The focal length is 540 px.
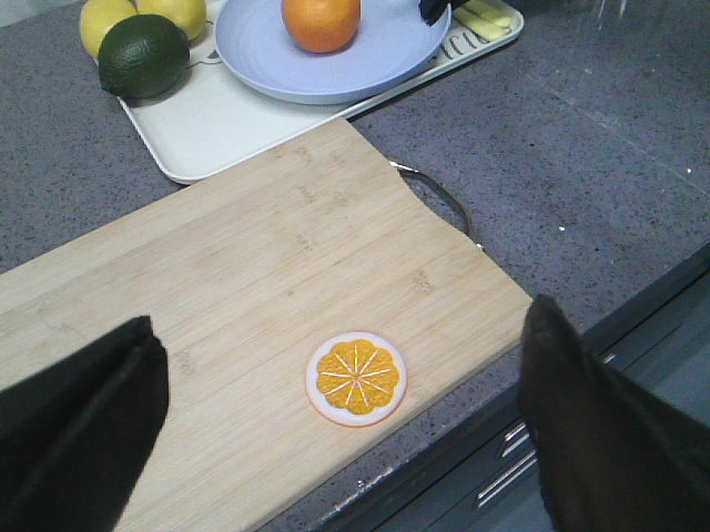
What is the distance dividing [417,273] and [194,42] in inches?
14.61

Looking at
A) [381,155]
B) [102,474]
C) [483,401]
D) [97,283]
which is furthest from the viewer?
[381,155]

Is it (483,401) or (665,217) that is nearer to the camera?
(483,401)

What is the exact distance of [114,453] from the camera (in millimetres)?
86

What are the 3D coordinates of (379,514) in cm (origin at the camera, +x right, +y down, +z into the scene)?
(1.5, 16.8, 33.7)

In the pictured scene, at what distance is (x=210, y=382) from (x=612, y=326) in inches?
10.26

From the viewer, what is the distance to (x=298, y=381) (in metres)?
0.319

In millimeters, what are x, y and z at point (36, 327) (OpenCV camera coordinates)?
(-205, 55, 352)

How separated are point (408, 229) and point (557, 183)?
0.127 m

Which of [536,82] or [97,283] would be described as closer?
[97,283]

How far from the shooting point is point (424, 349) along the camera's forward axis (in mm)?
326

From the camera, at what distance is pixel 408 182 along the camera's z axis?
1.397 ft

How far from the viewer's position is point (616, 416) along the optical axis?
0.078 metres

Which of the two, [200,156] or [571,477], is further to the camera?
[200,156]

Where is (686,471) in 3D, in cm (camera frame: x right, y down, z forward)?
(3.9, 2.7, 6.5)

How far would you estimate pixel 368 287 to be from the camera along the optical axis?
0.355m

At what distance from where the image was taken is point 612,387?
0.260 ft

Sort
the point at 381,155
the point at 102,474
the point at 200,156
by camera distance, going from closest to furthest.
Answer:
1. the point at 102,474
2. the point at 381,155
3. the point at 200,156

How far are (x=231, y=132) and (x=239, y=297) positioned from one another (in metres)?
0.181

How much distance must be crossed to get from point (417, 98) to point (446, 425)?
0.971 ft

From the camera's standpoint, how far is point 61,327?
13.83 inches

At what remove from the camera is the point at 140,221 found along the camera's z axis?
0.402m
